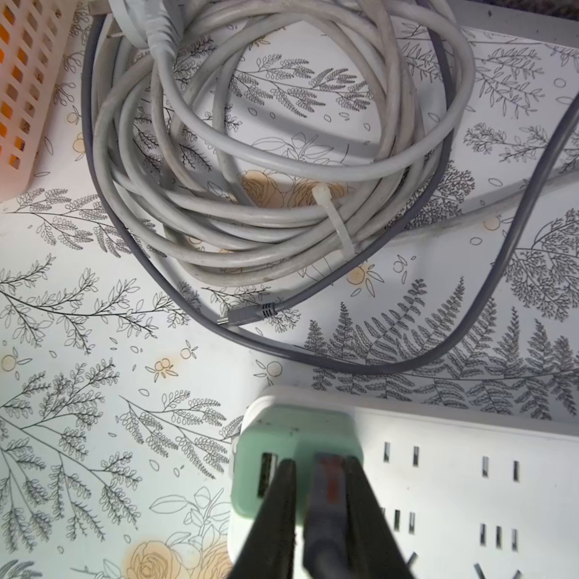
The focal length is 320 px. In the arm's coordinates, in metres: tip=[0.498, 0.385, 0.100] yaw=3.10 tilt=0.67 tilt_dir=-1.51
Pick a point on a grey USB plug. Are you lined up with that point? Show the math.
Grey USB plug: pixel (326, 482)
Going straight down, the gripper lands at: (316, 476)
Gap right in the image ≈ 0.004 m
Gap up in the image ≈ 0.001 m
Image right, in the arm's axes = (cos(yaw), sin(yaw)) = (cos(3.10), sin(3.10)) = (-0.999, 0.042)
Image up, in the arm's axes = (-sin(yaw), cos(yaw)) = (-0.042, -0.999)
Move = gap right · image right + gap up · image up = 0.004 · (-0.999, 0.042) + 0.001 · (-0.042, -0.999) = (-0.004, -0.001) m
Target = tip + move = (0.498, 0.385) + (-0.004, -0.001) = (0.494, 0.384) m
Length of the move = √((-0.004)² + (-0.001)²) = 0.004 m
Lined up (within 0.02 m)? 0.004 < 0.02, so yes
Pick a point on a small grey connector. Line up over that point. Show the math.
Small grey connector: pixel (247, 315)
Going straight down, the gripper lands at: (316, 476)
Gap right in the image ≈ -0.047 m
Gap up in the image ≈ 0.055 m
Image right, in the arm's axes = (cos(yaw), sin(yaw)) = (cos(3.10), sin(3.10)) = (-0.999, 0.042)
Image up, in the arm's axes = (-sin(yaw), cos(yaw)) = (-0.042, -0.999)
Move = gap right · image right + gap up · image up = -0.047 · (-0.999, 0.042) + 0.055 · (-0.042, -0.999) = (0.045, -0.057) m
Target = tip + move = (0.498, 0.385) + (0.045, -0.057) = (0.543, 0.328) m
Length of the move = √(0.045² + (-0.057)²) = 0.073 m
Lined up to begin with (within 0.02 m)? 0.073 ≥ 0.02, so no
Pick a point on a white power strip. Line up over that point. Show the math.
White power strip: pixel (549, 440)
Going straight down, the gripper lands at: (316, 476)
Gap right in the image ≈ 0.098 m
Gap up in the image ≈ 0.000 m
Image right, in the arm's axes = (cos(yaw), sin(yaw)) = (cos(3.10), sin(3.10)) = (-0.999, 0.042)
Image up, in the arm's axes = (-sin(yaw), cos(yaw)) = (-0.042, -0.999)
Move = gap right · image right + gap up · image up = 0.098 · (-0.999, 0.042) + 0.000 · (-0.042, -0.999) = (-0.098, 0.004) m
Target = tip + move = (0.498, 0.385) + (-0.098, 0.004) = (0.400, 0.389) m
Length of the move = √((-0.098)² + 0.004²) = 0.098 m
Lined up to begin with (within 0.02 m)? 0.098 ≥ 0.02, so no
